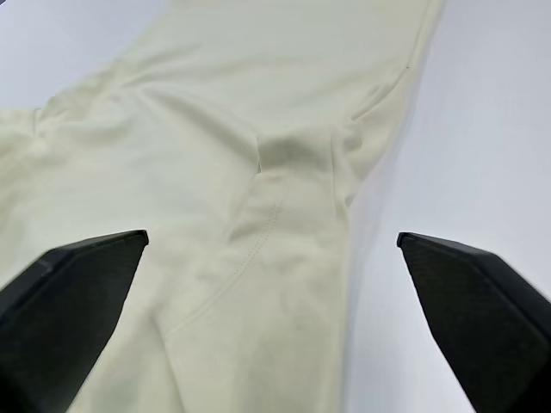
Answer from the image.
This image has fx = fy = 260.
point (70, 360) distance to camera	63 millimeters
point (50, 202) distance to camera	210 millimeters
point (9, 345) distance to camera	48 millimeters
